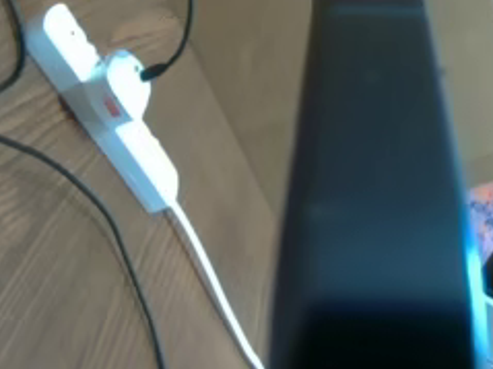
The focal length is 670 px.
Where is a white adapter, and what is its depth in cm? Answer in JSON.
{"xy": [100, 83], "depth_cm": 54.3}
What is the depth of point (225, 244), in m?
0.800
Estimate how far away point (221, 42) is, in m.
0.952
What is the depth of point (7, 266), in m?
0.420
